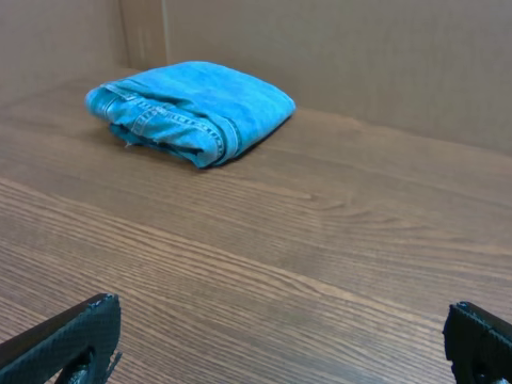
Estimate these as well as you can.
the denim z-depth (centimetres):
42.9
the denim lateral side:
left
